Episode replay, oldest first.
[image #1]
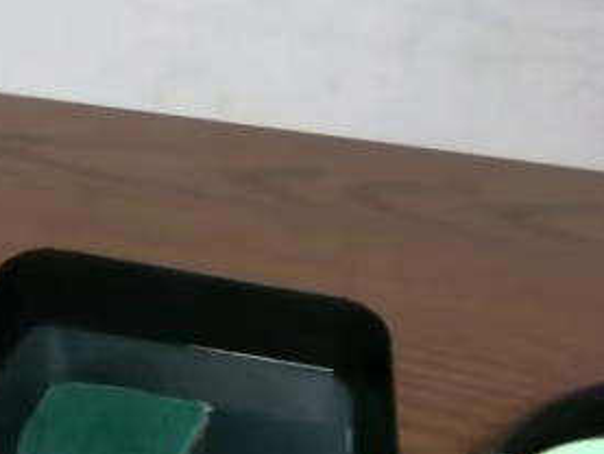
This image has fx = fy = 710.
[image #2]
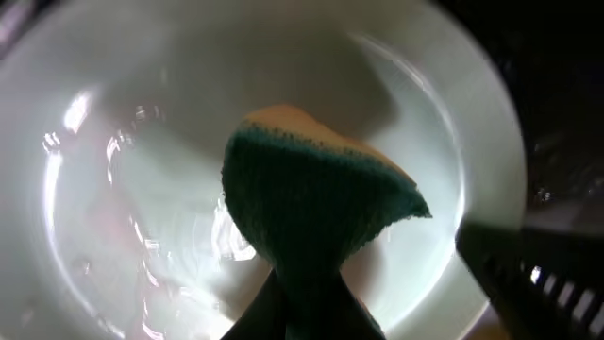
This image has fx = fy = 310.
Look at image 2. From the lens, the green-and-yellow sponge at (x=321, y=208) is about 78mm away.
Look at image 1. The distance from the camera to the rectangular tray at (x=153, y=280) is 345mm.
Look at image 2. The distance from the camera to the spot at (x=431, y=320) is 143mm.
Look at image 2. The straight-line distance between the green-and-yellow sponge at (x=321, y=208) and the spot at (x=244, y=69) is 54mm.
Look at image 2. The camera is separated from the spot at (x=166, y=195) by 112mm.
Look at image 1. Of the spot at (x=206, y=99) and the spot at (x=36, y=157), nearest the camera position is the spot at (x=36, y=157).
